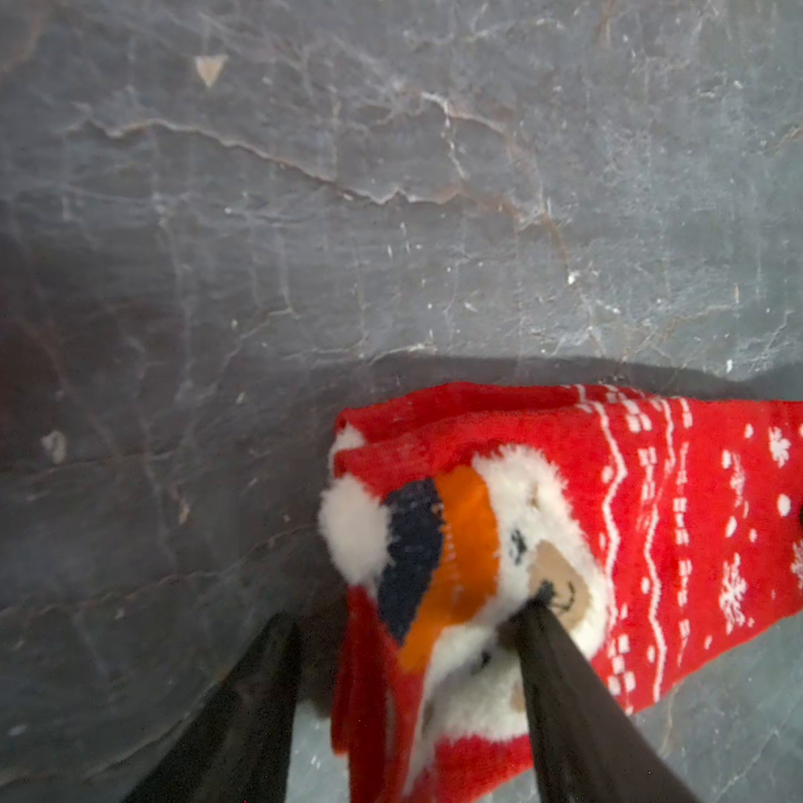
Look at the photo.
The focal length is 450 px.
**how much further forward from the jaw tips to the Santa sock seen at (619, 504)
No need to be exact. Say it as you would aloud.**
One inch.

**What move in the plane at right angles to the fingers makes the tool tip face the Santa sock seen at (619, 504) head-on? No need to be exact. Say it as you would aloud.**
Right two inches; up one inch.

